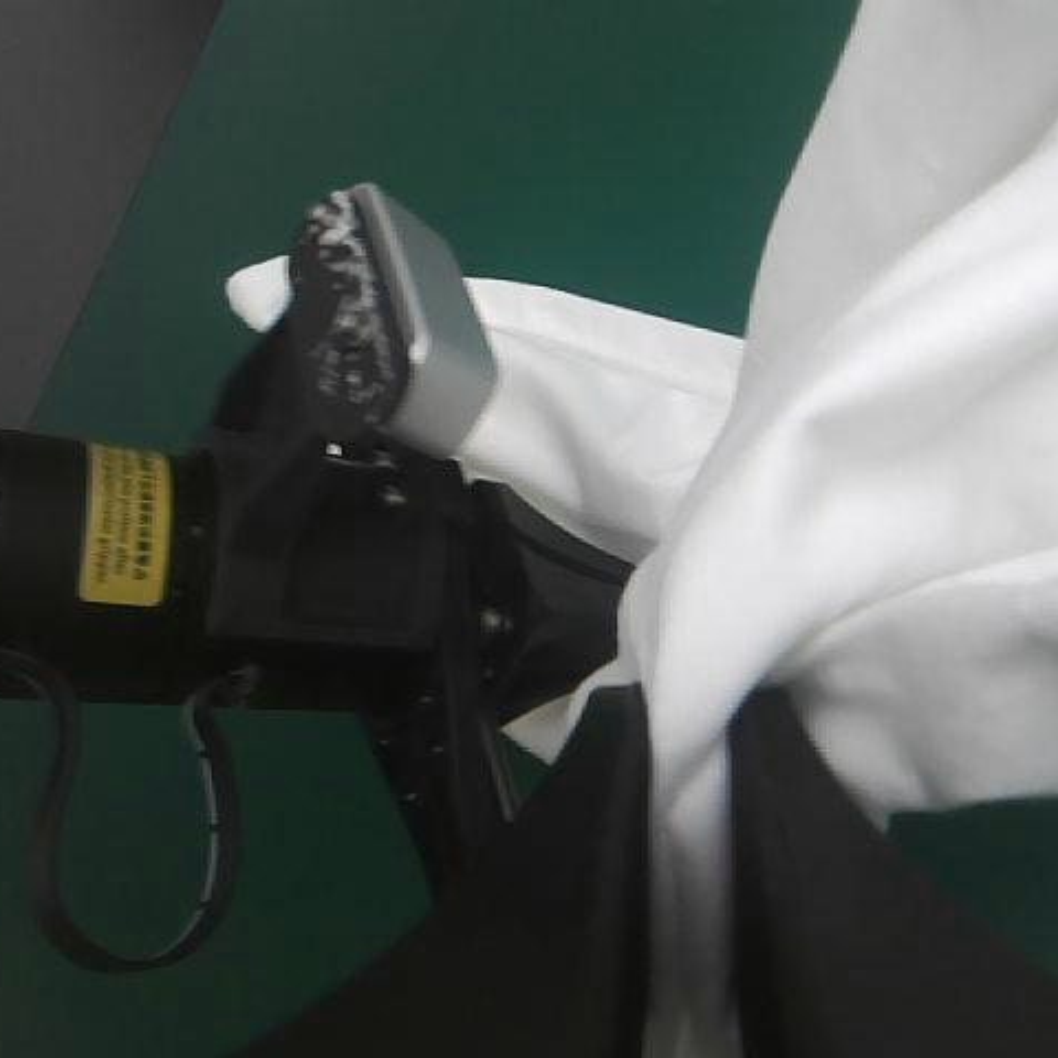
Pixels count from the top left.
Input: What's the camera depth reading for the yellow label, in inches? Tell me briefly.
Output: 8.7 in, roughly.
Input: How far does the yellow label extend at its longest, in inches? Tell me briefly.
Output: 1.3 in end to end.
